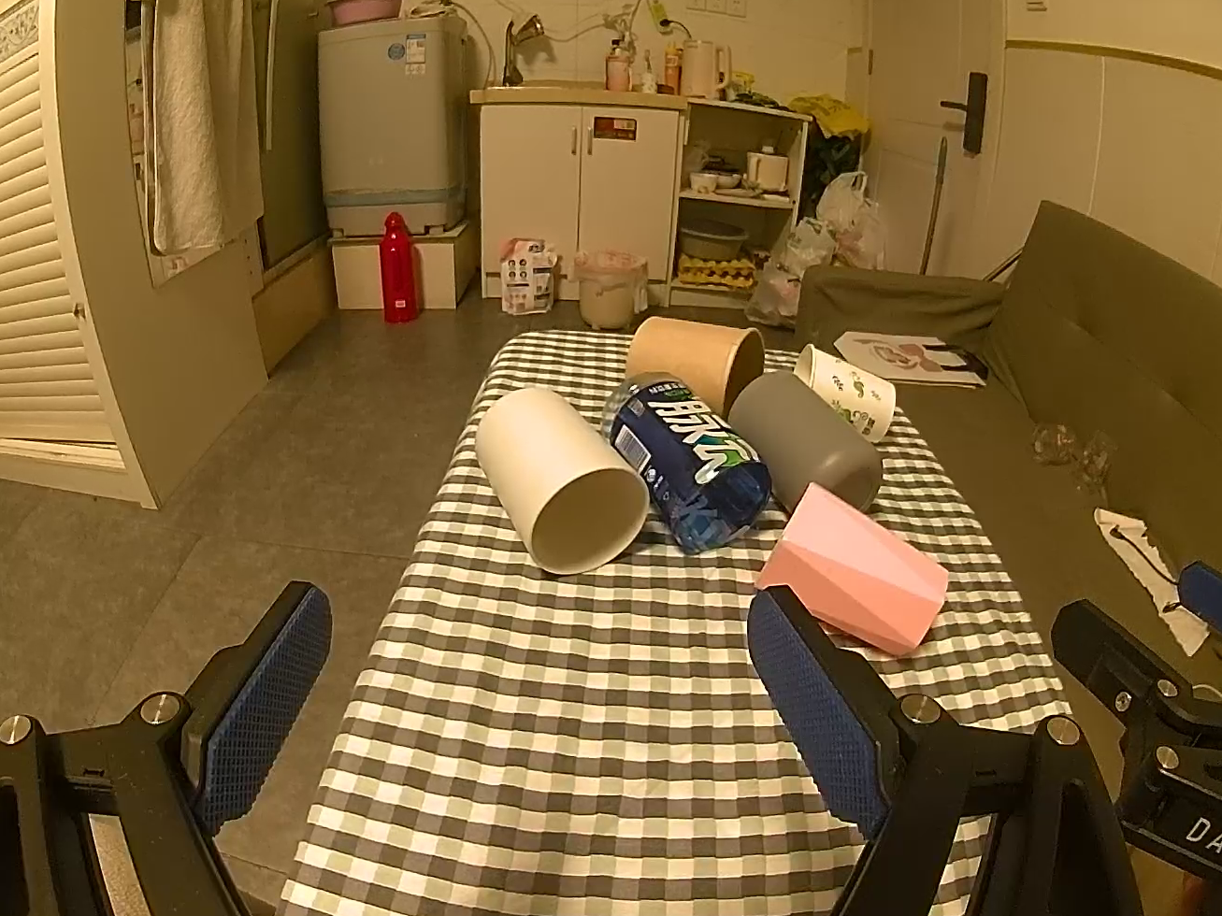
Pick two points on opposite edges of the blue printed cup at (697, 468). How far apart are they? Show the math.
Physical size ≈ 11.8 cm
Edges: (637, 376), (740, 534)
Size in the image = sqrt((740 - 637)^2 + (534 - 376)^2) = 189 px
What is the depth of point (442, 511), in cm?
35.6
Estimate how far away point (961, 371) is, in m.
1.00
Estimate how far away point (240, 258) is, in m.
1.38
